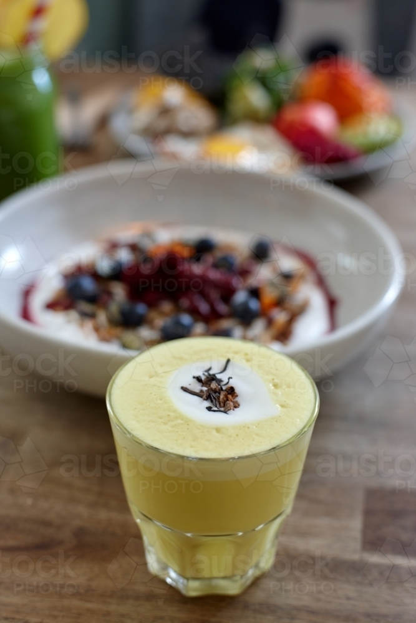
> Is the breadth of the yellow drink in glass seen at <210, 458> smaller than 100mm?
Yes
> Which is at less depth: the yellow drink in glass seen at <210, 458> or the red fruit seen at <345, 87>? Reply in plain English.
Comparing the yellow drink in glass seen at <210, 458> and the red fruit seen at <345, 87>, the smaller distance from the camera belongs to the yellow drink in glass.
> What size is the glass rim seen at <216, 459> along its longest edge? Reply in plain English.
The estimated length of the glass rim seen at <216, 459> is 82mm.
